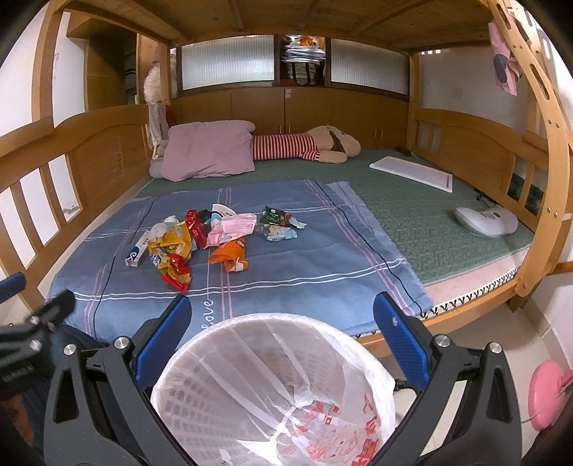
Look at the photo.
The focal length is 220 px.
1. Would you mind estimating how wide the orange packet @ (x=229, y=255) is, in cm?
Maybe 8 cm.
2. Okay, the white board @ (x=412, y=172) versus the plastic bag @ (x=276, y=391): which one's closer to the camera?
That would be the plastic bag.
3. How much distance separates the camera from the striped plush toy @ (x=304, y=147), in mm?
1227 mm, roughly.
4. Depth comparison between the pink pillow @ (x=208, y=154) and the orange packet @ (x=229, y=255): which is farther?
The pink pillow, by depth.
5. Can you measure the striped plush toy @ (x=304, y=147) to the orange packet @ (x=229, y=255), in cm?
Around 98 cm.
